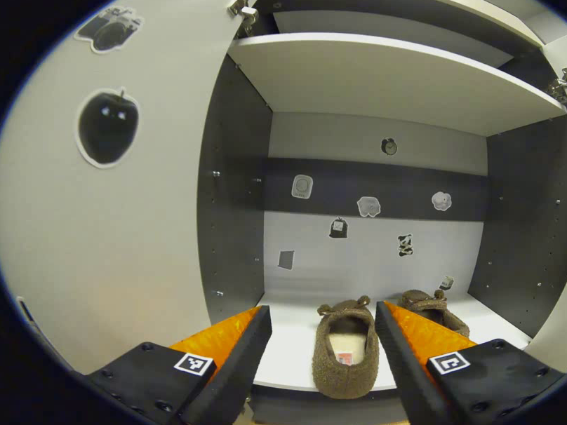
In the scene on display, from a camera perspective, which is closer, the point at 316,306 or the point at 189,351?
the point at 189,351

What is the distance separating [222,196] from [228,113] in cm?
12.1

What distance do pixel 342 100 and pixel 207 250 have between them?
1.154 feet

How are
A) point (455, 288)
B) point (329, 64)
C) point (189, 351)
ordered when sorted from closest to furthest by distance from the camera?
point (189, 351) < point (329, 64) < point (455, 288)

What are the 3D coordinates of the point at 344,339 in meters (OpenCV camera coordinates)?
(0.080, 0.212, 0.271)

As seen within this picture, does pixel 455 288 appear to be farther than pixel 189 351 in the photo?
Yes

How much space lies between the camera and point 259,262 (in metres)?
0.440

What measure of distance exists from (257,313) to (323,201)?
327 mm

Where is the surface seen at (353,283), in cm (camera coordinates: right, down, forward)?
(14.6, 17.7, 44.6)

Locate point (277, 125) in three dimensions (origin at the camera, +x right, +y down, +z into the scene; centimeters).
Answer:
(-1.8, -20.6, 44.1)

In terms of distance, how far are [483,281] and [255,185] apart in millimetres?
545

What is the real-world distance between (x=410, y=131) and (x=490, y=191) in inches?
9.67

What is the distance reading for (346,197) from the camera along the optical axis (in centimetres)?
42.6

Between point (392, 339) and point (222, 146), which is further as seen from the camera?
point (222, 146)

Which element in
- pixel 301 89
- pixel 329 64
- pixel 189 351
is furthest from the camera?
pixel 301 89

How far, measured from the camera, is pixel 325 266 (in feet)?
1.482

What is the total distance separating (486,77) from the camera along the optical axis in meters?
0.143

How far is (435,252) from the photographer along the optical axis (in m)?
0.401

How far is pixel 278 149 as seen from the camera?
444 millimetres

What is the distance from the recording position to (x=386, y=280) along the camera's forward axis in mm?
432

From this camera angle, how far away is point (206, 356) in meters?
0.082

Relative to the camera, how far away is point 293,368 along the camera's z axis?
0.232 metres

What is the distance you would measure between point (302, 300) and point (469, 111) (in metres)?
0.548
